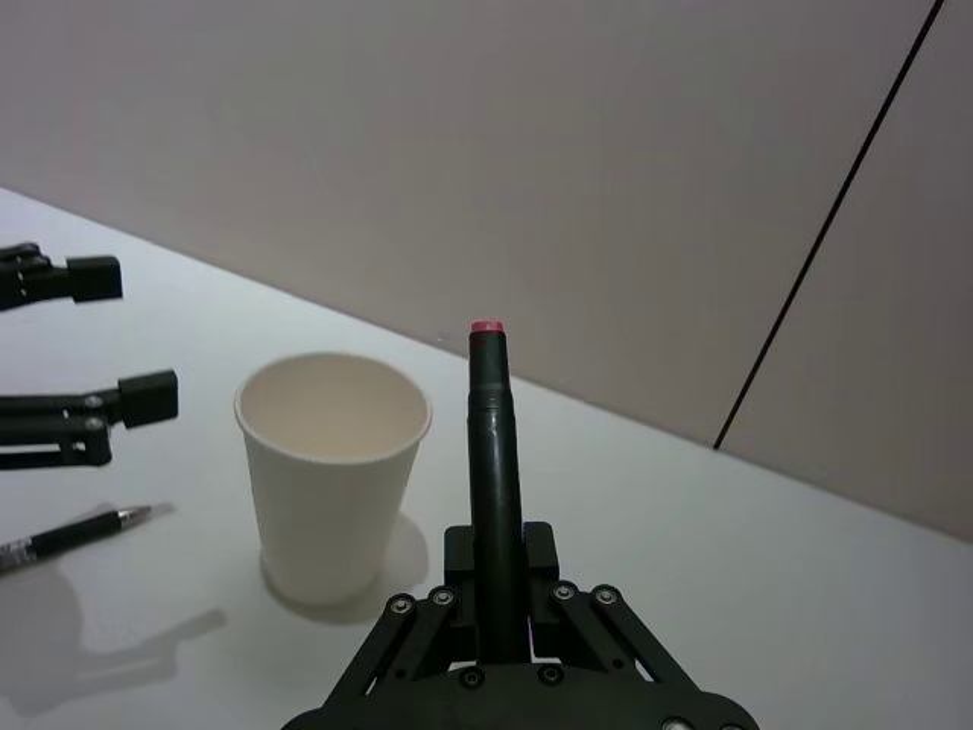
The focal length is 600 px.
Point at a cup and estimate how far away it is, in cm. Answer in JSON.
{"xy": [332, 422], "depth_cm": 31.6}
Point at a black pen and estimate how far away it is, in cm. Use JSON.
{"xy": [76, 539], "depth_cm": 30.5}
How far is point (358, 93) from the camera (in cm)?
47.9
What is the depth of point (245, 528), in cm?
34.4
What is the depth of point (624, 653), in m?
0.129
